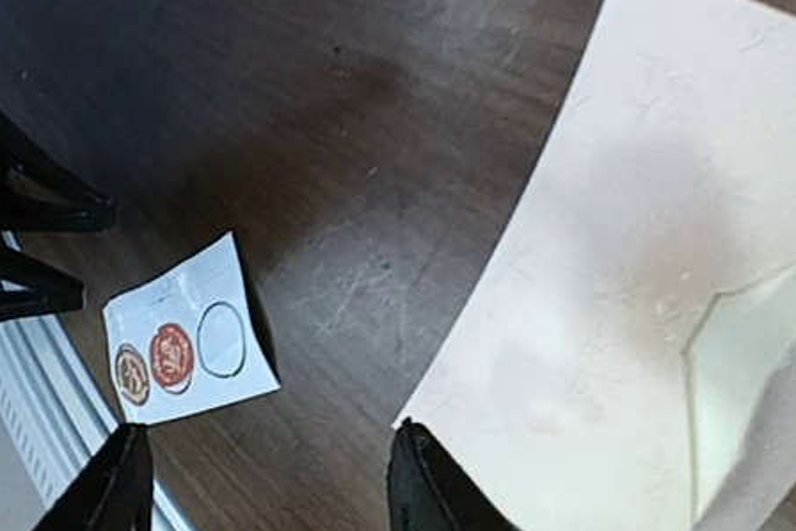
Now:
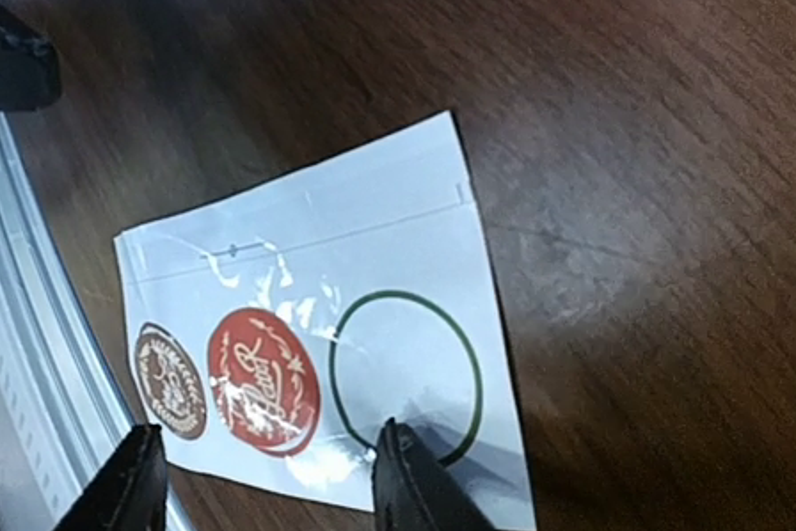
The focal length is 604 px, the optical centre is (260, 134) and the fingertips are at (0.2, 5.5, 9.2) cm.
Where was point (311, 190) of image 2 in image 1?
[189, 266]
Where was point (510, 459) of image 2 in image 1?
[259, 362]
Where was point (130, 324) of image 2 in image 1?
[111, 351]
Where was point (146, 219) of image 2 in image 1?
[120, 292]
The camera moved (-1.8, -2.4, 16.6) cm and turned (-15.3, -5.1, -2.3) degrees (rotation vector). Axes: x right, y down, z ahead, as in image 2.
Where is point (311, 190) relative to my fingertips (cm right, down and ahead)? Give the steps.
Same point in image 1: (189, 266)
Lens distortion: small
Corrected for the turn = (189, 266) rotated by (15.3, 5.1, 2.3) degrees = (242, 100)
Parallax in y = 100 - 190 = -90 px
Pixels from centre = 100 - 134 = -34 px
Depth = (focal length · move down - pixels from centre · move ahead) / parallax = (604 · (-2.4) - (-34) · 16.6) / (-90) = (-1449.6 - (-564.4)) / (-90) = -885.2 / (-90) = 9.8 cm
Right of the camera = (x - centre x) · depth / focal length = (311 - 260) · 9.8 / 604 = 0.8 cm
Down from the camera = (y - centre y) · depth / focal length = (190 - 134) · 9.8 / 604 = 0.9 cm
From the fingertips = (right, down, depth) - fingertips = (0.8, 0.9, 9.8) - (0.2, 5.5, 9.2) = (0.6, -4.6, 0.6) cm
Between the fingers? no
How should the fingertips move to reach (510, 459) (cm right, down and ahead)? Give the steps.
Same point in image 1: (259, 362)
Lens distortion: too large to triangulate
Depth by eye ≈ 7.6 cm
Right of the camera ≈ 3.7 cm
Down from the camera ≈ 4.8 cm
From the fingertips = (right, down, depth) - fingertips = (3.7, 4.8, 7.6) - (0.2, 5.5, 9.2) = (3.5, -0.7, -1.6) cm
Between the fingers? maybe
